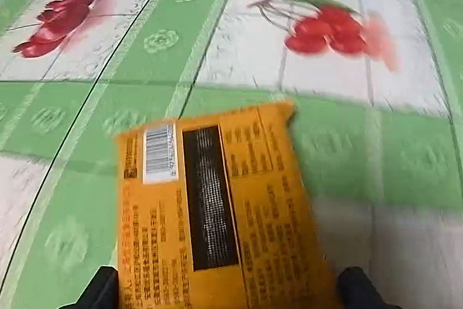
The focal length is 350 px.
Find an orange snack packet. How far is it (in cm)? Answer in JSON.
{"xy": [217, 213], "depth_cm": 13.1}
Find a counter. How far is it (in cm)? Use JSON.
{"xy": [415, 152], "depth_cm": 14.6}
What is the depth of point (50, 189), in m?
0.15
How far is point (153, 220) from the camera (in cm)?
13.0
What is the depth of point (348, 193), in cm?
13.9
